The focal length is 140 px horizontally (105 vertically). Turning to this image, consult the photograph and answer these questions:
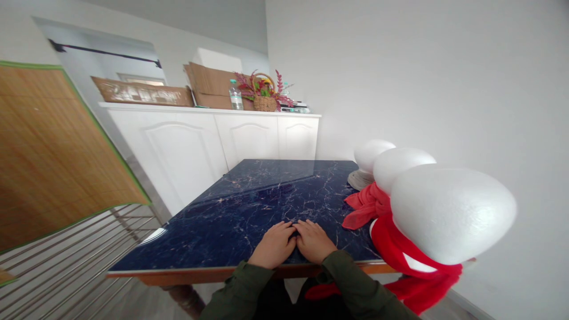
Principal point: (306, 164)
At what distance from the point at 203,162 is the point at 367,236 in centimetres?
102.6

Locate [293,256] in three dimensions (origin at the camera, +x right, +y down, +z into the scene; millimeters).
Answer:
(-29, 284, 324)

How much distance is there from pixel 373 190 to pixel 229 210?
0.501 metres

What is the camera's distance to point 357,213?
453mm

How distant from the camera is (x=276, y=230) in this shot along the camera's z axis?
0.349 metres

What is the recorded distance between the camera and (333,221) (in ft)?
1.438

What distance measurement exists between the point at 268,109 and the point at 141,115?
62.2 centimetres

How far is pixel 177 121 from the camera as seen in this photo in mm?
742

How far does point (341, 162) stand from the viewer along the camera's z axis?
102.5cm

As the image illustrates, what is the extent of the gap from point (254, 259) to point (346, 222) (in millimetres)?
272

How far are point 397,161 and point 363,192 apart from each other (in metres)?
0.211

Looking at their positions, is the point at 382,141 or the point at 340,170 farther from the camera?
the point at 340,170

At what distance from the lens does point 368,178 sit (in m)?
0.612

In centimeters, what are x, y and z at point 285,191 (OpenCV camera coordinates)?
(-8.9, 15.6, 60.3)

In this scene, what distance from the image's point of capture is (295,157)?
129.3 cm

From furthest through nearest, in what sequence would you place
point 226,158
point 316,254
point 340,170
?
point 226,158, point 340,170, point 316,254

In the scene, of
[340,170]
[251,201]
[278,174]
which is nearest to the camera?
[251,201]

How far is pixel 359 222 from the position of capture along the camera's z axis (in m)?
0.428

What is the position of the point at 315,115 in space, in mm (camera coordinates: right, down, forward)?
(82, -555, 1206)

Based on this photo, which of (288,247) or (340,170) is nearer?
(288,247)

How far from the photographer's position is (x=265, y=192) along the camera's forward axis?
59.0 centimetres

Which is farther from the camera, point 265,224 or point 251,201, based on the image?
point 251,201

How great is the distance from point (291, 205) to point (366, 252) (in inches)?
10.82
